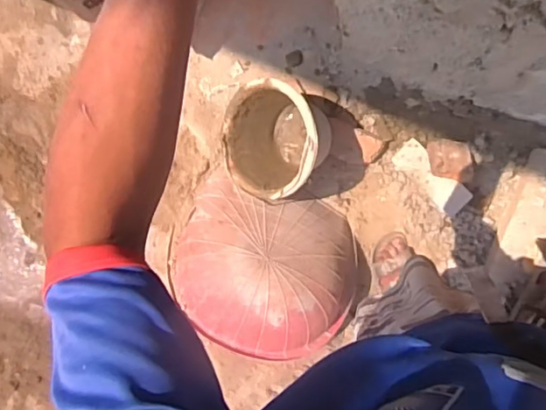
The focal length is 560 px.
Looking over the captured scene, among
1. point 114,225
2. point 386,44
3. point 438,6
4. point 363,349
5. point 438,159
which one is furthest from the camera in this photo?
point 438,159

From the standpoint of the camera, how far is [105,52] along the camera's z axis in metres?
0.321

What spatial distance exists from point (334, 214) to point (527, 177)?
438mm

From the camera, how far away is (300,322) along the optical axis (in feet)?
3.631

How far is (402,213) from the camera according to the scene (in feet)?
4.434

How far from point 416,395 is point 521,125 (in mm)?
997

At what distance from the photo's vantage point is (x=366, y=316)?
32.55 inches

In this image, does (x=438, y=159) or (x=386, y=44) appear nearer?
(x=386, y=44)

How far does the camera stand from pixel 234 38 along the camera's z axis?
4.551 ft

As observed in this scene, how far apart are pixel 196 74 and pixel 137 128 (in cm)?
110.6

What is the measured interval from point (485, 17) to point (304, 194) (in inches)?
26.05

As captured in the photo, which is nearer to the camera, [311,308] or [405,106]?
[311,308]

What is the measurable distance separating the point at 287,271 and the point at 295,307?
7.3 centimetres

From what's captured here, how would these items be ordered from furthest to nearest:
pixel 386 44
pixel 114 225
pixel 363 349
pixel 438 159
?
pixel 438 159
pixel 386 44
pixel 363 349
pixel 114 225

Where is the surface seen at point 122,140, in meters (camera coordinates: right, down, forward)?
(-0.091, -0.039, 0.335)

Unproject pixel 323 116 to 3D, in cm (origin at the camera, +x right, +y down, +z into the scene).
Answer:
(11.6, -20.4, 128.6)

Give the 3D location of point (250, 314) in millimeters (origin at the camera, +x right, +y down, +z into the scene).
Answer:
(-43, 210, 1070)

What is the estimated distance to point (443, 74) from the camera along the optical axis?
108.5 cm

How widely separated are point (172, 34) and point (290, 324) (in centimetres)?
85.1

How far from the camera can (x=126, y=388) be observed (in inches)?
11.58

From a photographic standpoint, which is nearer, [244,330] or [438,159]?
[244,330]

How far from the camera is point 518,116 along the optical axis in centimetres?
115.8

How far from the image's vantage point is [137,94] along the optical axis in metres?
0.328
